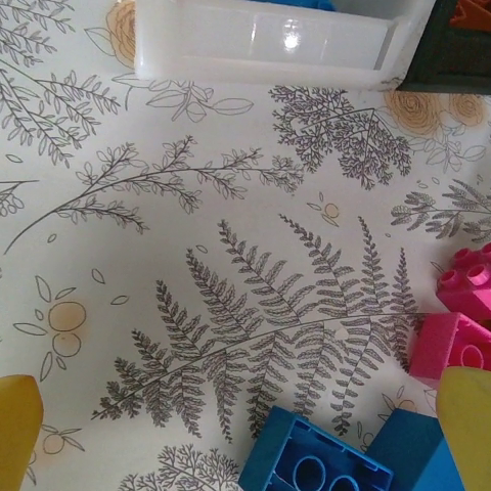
Suppose a bug flipped the camera feed horizontally. Would the bright pink brick near 489,283 then show up to the left or right of the small blue plastic lego brick near 294,457?
left
Would pushing the small blue plastic lego brick near 294,457 to the left, as seen from the camera, move it toward the bright pink brick near 489,283?
no
Reading the image line by line, starting at the top like a page of text, which of the bright pink brick near 489,283 or the small blue plastic lego brick near 294,457 comes earlier?
the bright pink brick
